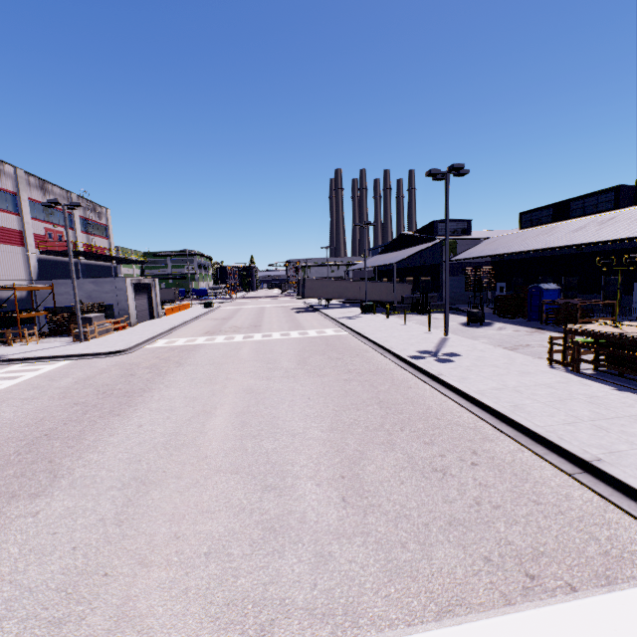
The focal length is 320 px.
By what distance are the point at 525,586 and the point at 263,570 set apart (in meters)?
3.50

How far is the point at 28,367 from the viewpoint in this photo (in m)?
17.4

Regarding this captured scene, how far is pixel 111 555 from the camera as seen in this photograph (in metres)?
4.90

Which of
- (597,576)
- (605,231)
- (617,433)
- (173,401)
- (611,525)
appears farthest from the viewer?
(605,231)

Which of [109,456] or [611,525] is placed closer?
[611,525]

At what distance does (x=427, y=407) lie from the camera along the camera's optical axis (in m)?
9.93

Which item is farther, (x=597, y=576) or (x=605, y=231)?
(x=605, y=231)

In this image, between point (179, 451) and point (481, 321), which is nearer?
point (179, 451)

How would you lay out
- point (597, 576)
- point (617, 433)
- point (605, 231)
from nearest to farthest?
point (597, 576) → point (617, 433) → point (605, 231)

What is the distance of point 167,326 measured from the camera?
3044 centimetres

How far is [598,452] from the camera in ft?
21.8

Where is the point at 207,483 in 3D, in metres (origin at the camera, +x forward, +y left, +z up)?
(6.60, 2.30, -3.41)

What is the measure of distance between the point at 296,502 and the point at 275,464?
1383mm

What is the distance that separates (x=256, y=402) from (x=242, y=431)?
6.94ft

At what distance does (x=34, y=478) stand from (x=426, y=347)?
1575cm

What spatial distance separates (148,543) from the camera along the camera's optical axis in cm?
510

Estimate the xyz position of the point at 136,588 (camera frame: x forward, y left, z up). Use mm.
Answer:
(4348, 2480, -3689)

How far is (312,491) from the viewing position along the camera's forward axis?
6.21 meters

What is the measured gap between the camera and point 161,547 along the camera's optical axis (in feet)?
16.4

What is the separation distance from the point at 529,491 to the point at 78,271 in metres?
45.2

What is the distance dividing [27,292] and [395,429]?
35.5 metres

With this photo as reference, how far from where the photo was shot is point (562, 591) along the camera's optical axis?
13.3 ft

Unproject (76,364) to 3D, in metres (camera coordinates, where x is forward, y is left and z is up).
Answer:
(17.62, 13.41, -2.56)
